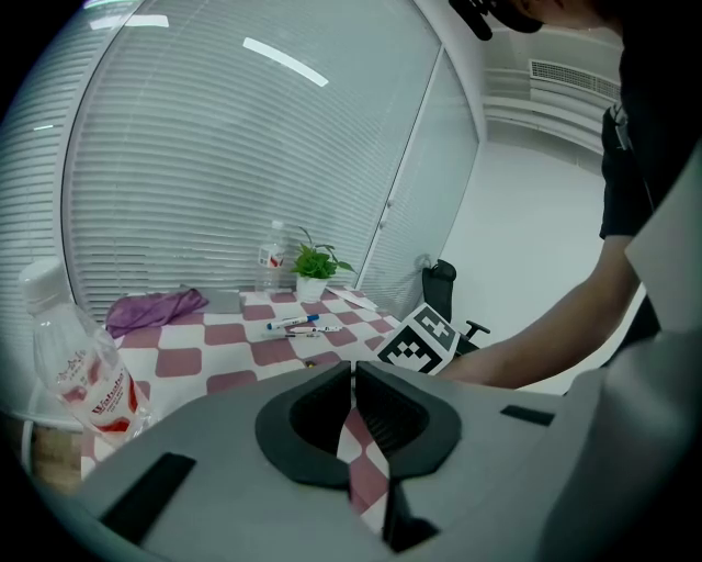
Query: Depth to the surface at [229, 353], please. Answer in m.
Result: About 0.26m.
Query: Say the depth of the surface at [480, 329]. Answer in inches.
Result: About 50in.
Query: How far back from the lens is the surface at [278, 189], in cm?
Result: About 44cm.
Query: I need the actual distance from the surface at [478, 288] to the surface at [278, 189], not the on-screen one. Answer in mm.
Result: About 1744mm.
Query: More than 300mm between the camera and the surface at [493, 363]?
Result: No.
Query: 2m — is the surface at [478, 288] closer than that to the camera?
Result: Yes.
